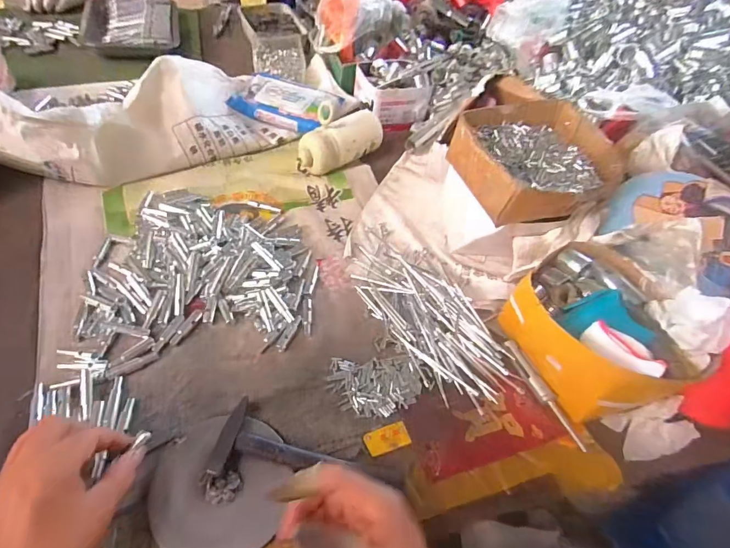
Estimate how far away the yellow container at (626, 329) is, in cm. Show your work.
Opposite edges: (550, 254), (637, 407)
True size across the line of sight ≈ 19.2 cm
Size in pixels = √((637 − 550)² + (407 − 254)²) = 176 px
Focal length ≈ 410 px
Depth = focal length × true size ÷ size in pixels = 410 × 19.2 ÷ 176 = 44.7 cm
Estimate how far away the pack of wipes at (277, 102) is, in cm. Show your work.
Opposite edges: (238, 91), (335, 119)
True size across the line of sight ≈ 18.1 cm
Size in pixels = √((335 − 238)² + (119 − 91)²) = 101 px
Depth = focal length × true size ÷ size in pixels = 410 × 18.1 ÷ 101 = 73.5 cm
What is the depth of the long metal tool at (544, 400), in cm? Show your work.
Opposite edges: (504, 341), (587, 451)
True size across the line of sight ≈ 15.0 cm
Size in pixels = √((587 − 504)² + (451 − 341)²) = 138 px
Depth = focal length × true size ÷ size in pixels = 410 × 15.0 ÷ 138 = 44.6 cm
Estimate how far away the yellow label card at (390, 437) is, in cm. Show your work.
Opposite edges: (364, 448), (408, 432)
True size across the line of sight ≈ 4.7 cm
Size in pixels = √((408 − 364)² + (448 − 432)²) = 47 px
Depth = focal length × true size ÷ size in pixels = 410 × 4.7 ÷ 47 = 41.0 cm
